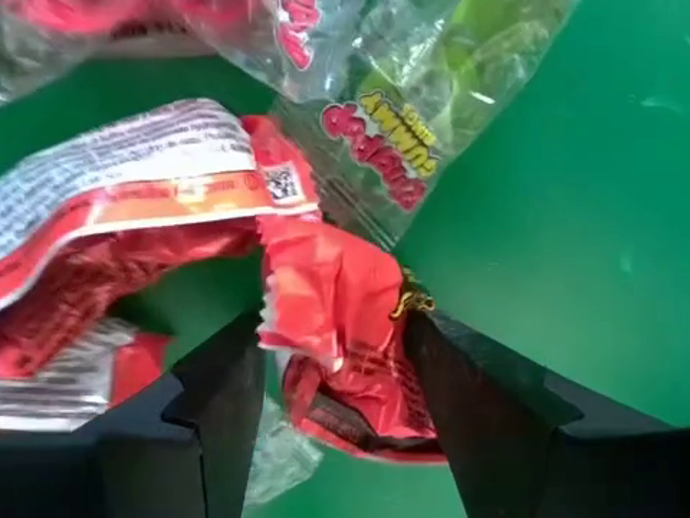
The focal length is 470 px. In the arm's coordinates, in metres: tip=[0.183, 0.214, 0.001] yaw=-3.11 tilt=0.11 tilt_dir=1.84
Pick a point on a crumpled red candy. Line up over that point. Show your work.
Crumpled red candy: pixel (334, 324)
Where the gripper would land: (354, 336)
Error right in the image: about -0.007 m
Error up in the image: about 0.015 m
Image right, in the arm's axes = (cos(yaw), sin(yaw)) = (cos(-3.11), sin(-3.11)) = (-1.000, -0.032)
Image up, in the arm's axes = (-sin(yaw), cos(yaw)) = (0.032, -1.000)
Move = error right * image right + error up * image up = -0.007 * (-1.000, -0.032) + 0.015 * (0.032, -1.000) = (0.007, -0.015) m
New position = tip + move = (0.183, 0.214) + (0.007, -0.015) = (0.190, 0.199) m
Length of the move = sqrt(0.007^2 + (-0.015)^2) = 0.017 m
Already lined up (within 0.02 m)? 0.017 < 0.02, so yes
